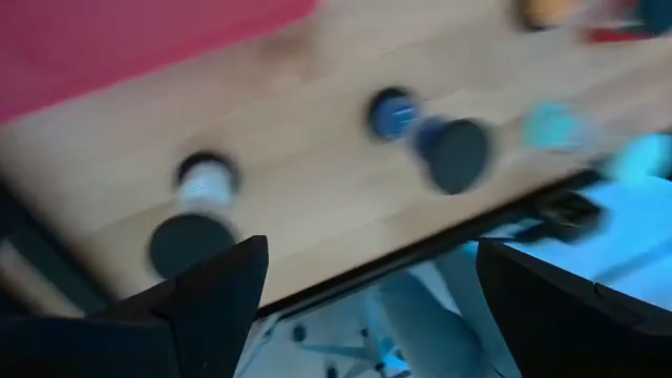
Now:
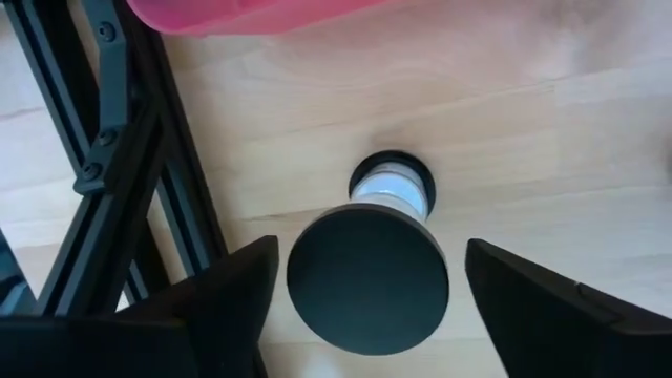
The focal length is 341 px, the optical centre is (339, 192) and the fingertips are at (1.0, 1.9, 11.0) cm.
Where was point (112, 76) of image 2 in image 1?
out of view
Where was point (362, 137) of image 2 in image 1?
[175, 147]
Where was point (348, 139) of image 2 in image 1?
[164, 151]
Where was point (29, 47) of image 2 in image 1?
out of view
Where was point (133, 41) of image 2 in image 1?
out of view
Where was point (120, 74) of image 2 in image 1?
out of view
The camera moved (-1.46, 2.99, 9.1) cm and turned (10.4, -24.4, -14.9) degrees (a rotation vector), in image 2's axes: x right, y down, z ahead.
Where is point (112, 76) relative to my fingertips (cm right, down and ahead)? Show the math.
Same point in image 1: out of view, so can't triangulate
Depth ≈ 17.1 cm
Right of the camera = (x − centre x) × depth ÷ focal length = (112 − 339) × 17.1 ÷ 341 = -11.4 cm
Down from the camera = (y − centre y) × depth ÷ focal length = (76 − 192) × 17.1 ÷ 341 = -5.8 cm
Offset = (right, down, depth) − fingertips = (-11.4, -5.8, 17.1) − (1.0, 1.9, 11.0) = (-12.4, -7.7, 6.1) cm
Between the fingers? no
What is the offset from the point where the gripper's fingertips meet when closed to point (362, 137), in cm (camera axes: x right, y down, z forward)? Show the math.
Same point in image 1: (175, 147)
Lens distortion: small
Without the rotation = (175, 147) rotated by (-10.4, 24.4, 14.9) degrees = (338, 192)
Disparity in y = 192 − 137 = 55 px
Pixels from centre = 192 − 192 = 0 px
Depth = (focal length × move down − pixels from centre × move ahead) ÷ disparity = (341 × 2.99 − 0 × 9.1) ÷ 55 = (1019.59 − 0) ÷ 55 = 1019.59 ÷ 55 = 18.5 cm
Right of the camera = (x − centre x) × depth ÷ focal length = (362 − 339) × 18.5 ÷ 341 = 1.2 cm
Down from the camera = (y − centre y) × depth ÷ focal length = (137 − 192) × 18.5 ÷ 341 = -3.0 cm
Offset = (right, down, depth) − fingertips = (1.2, -3.0, 18.5) − (1.0, 1.9, 11.0) = (0.2, -4.9, 7.5) cm
Between the fingers? no
